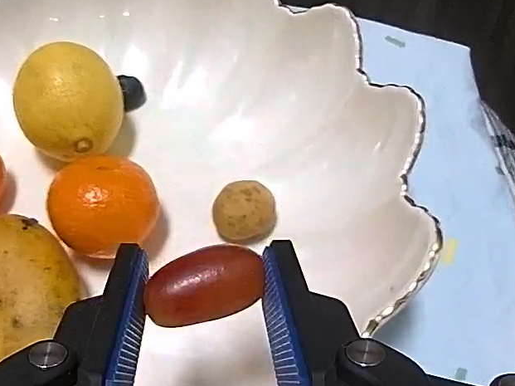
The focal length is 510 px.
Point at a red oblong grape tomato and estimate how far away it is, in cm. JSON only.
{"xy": [205, 285], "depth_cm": 11.0}
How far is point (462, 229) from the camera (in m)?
0.213
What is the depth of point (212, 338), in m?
0.189
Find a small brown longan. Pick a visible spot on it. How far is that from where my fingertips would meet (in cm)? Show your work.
Where the fingertips would meet: pixel (207, 263), depth ≈ 12.9 cm
Small brown longan: pixel (242, 212), depth ≈ 20.6 cm
Forward = object depth - fingertip depth = 20.6 - 12.9 = 7.7 cm
Right of the fingertips ≈ 1.5 cm
Down from the fingertips ≈ 0.0 cm
Total distance = √(forward² + right² + down²) = √(7.7² + 1.5² + 0.0²) = 7.8 cm
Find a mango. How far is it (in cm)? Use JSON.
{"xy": [17, 290], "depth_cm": 17.0}
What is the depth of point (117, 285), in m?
0.099
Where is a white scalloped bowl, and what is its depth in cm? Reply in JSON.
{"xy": [279, 91], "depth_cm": 24.8}
